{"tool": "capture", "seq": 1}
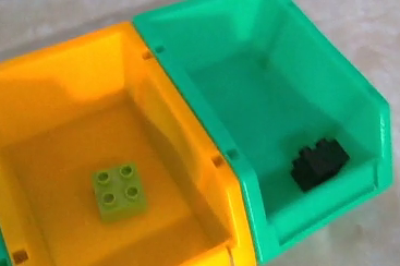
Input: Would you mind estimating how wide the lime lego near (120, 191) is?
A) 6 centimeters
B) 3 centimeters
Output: B
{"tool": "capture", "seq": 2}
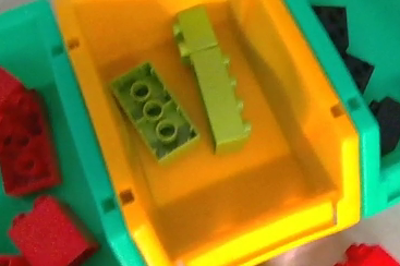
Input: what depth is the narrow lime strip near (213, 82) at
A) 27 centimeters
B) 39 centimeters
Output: A
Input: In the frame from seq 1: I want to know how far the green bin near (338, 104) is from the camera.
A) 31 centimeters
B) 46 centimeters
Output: A
